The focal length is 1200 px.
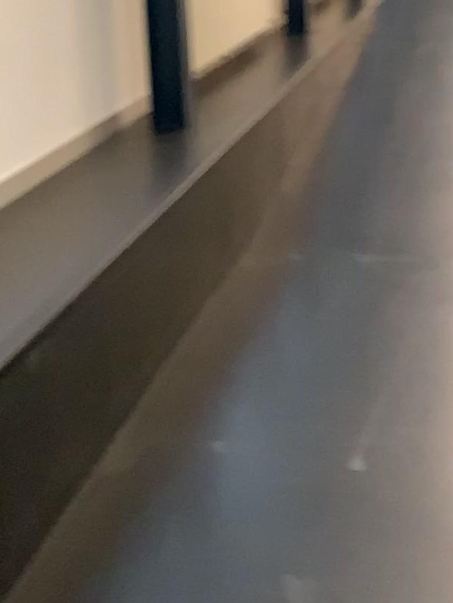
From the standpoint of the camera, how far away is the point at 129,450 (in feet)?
10.4

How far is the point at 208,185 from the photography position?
4579mm

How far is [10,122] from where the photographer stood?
4.00 metres

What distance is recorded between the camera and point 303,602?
2489 mm

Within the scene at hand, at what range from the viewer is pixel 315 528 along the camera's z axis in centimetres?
276

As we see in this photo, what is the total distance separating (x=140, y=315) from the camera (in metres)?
3.62

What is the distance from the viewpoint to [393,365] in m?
3.62

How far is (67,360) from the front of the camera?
301cm

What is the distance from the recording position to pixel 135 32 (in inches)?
191
